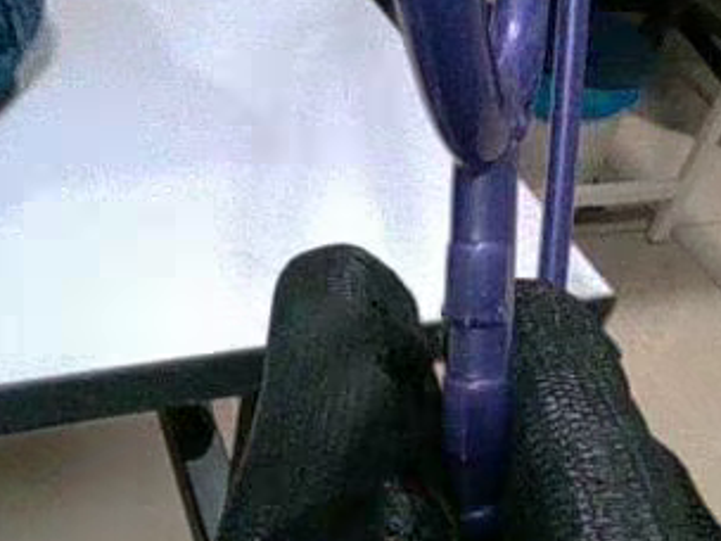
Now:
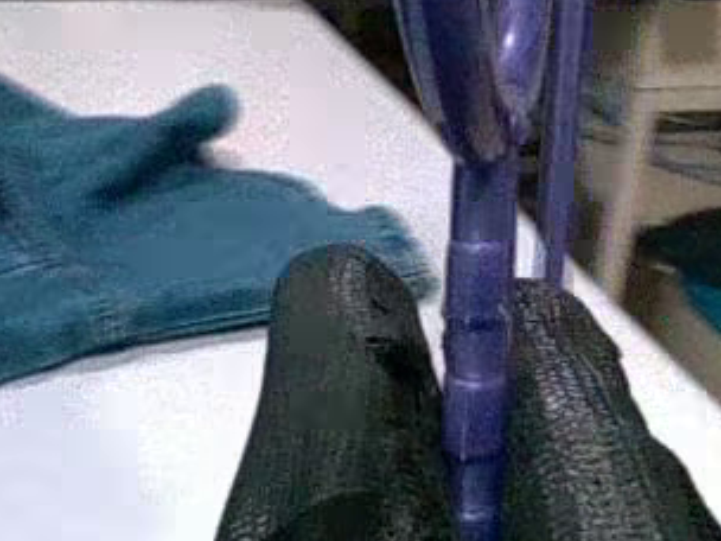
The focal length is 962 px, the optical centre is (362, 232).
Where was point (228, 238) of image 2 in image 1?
out of view
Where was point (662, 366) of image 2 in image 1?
hidden
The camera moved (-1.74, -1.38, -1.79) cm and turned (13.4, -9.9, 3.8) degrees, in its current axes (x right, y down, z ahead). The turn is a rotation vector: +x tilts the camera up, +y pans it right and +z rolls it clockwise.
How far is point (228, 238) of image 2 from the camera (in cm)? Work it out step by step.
Same point in image 1: out of view, so can't triangulate
Depth: about 39.1 cm
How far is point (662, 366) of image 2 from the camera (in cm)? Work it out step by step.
Same point in image 1: hidden, so can't triangulate
Depth: about 35.5 cm
